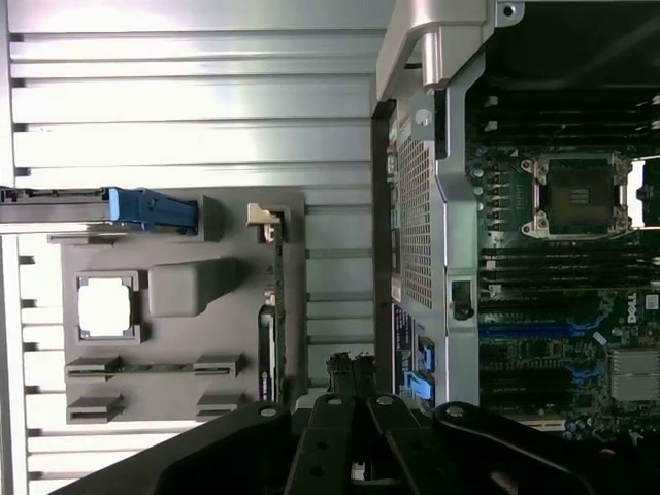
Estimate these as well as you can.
Seen from the camera, of the point at 38,207 and the point at 556,381 the further one is the point at 556,381.
The 3D distance between the point at 510,276 and the point at 405,209 comes to 12.8 centimetres.
From where the picture was taken, the point at 405,209 is about 29.4 centimetres away.
The depth of the point at 509,415 is 35.6 centimetres.
The camera is separated from the point at 509,374 by 35.6 centimetres.
The camera sees the point at 527,328 at a depth of 34.7 centimetres.
